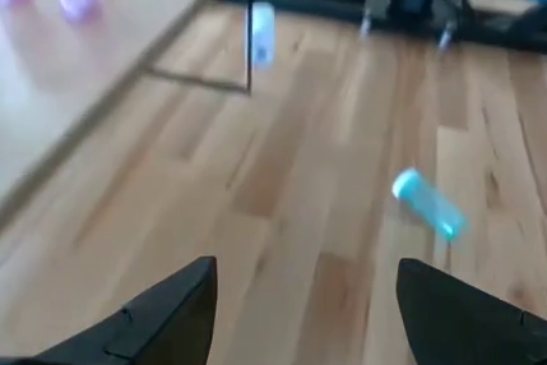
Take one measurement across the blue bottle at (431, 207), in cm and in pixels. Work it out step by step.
Actual size ≈ 6.7 cm
Edges: (397, 176), (459, 233)
Size in the image = √((459 - 397)² + (233 - 176)²) = 84 px
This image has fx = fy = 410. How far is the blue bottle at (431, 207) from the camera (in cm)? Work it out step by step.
Depth = focal length · actual size / size in the image = 410 · 6.7 / 84 = 32.7 cm
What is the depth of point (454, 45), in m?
0.553
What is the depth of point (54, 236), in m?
0.321
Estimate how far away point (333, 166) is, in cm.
38.7
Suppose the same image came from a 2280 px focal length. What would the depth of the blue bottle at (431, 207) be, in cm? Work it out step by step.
Depth = focal length · actual size / size in the image = 2280 · 6.7 / 84 = 181.9 cm
